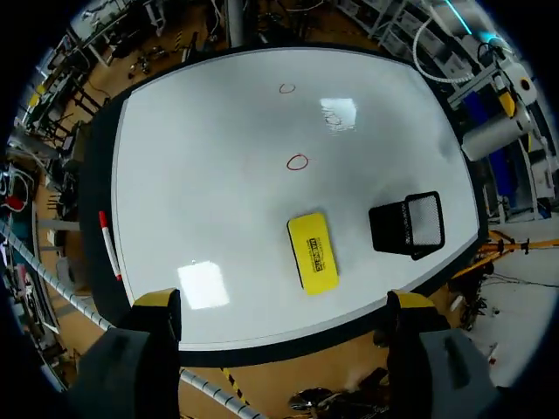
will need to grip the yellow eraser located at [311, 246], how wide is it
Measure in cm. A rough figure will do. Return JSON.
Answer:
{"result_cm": 5}
